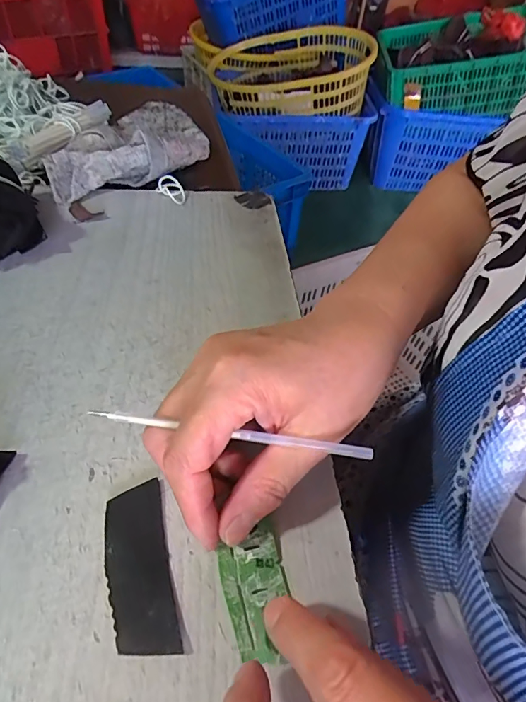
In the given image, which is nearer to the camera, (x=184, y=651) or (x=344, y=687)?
(x=344, y=687)

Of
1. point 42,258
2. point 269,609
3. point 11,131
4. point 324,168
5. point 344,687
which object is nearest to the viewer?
point 344,687

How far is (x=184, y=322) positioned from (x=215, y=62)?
6.056 feet

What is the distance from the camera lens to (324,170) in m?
1.836

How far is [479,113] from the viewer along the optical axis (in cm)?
168.8

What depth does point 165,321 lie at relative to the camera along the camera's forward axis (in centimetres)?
30.1

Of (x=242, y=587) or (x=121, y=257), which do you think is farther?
(x=121, y=257)

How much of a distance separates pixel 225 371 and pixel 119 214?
10.10 inches

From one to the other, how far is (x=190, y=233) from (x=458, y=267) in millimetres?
209

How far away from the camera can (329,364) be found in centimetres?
19.5

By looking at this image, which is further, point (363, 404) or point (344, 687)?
point (363, 404)

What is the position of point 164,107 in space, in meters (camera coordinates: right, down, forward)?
(-0.117, -0.290, 0.536)

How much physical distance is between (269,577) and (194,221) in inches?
11.41

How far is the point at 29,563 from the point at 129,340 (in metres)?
0.136

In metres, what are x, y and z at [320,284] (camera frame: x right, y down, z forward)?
(0.133, -0.154, 1.036)

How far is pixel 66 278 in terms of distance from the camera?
325 mm

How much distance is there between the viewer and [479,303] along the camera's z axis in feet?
0.724

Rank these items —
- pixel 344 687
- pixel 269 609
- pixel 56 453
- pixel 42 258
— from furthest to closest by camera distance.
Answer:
pixel 42 258 > pixel 56 453 > pixel 269 609 > pixel 344 687

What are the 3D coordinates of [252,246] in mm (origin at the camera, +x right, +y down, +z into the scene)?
(-9, -84, 364)

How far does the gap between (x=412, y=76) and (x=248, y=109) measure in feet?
1.980

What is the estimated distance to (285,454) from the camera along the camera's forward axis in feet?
0.649

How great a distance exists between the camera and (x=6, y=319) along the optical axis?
294 mm

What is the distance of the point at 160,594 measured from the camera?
0.193 metres
